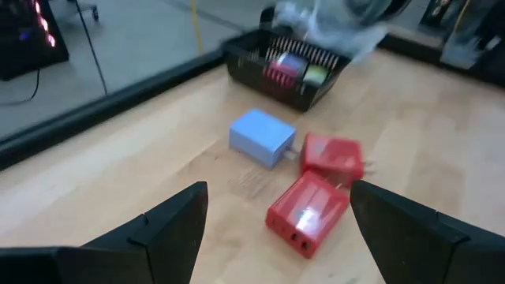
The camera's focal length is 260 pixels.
Prompt: Determine whether the light-blue rectangular block is narrower than 5 inches. Answer yes or no.
Response: Yes

